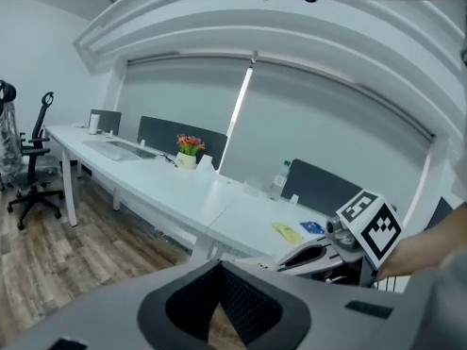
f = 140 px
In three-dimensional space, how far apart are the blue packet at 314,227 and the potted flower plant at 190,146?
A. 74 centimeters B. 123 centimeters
A
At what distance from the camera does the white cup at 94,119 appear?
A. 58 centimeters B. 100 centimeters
B
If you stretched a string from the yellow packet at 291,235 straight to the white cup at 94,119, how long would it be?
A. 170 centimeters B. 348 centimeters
A
